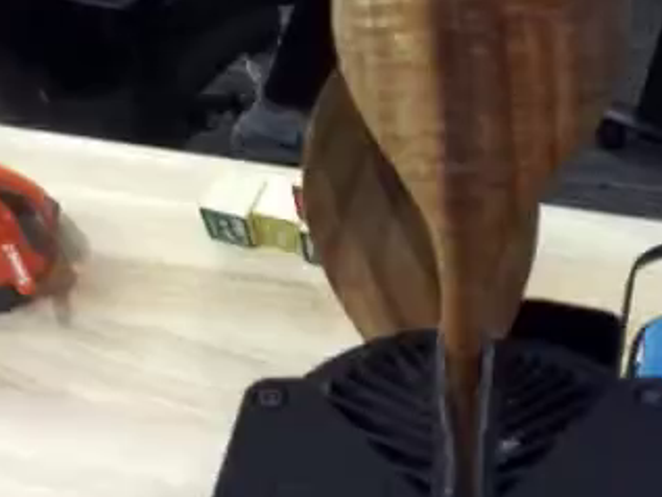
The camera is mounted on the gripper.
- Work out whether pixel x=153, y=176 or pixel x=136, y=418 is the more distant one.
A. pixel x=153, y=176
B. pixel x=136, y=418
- A.
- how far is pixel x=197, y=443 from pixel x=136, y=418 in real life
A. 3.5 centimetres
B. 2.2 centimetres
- A.
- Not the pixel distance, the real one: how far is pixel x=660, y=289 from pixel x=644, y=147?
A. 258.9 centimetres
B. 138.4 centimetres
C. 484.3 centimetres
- B.
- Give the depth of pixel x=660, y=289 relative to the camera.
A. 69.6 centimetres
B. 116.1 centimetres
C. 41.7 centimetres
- C.
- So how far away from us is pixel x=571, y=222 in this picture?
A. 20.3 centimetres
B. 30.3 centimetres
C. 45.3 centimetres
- C.
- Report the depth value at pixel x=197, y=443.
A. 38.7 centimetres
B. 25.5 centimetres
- A.
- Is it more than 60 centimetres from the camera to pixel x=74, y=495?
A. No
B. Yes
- A.
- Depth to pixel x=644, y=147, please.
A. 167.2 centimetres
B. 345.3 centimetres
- A.
